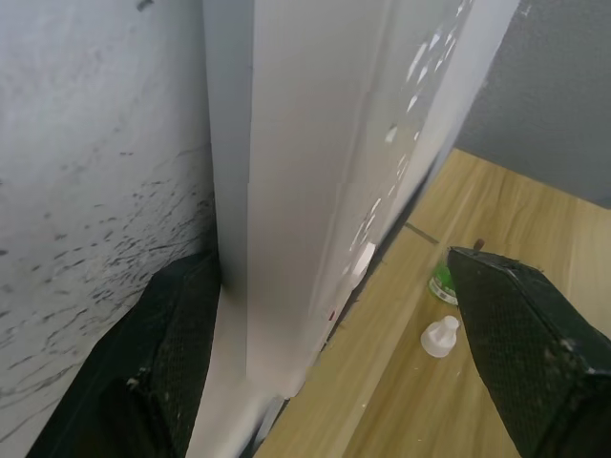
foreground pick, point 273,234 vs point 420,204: point 273,234
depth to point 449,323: 32.3 centimeters
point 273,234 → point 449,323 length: 29.2 centimeters
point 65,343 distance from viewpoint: 7.4 centimeters
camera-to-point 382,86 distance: 7.4 centimeters
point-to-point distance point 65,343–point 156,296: 2.6 centimeters
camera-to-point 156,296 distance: 6.5 centimeters
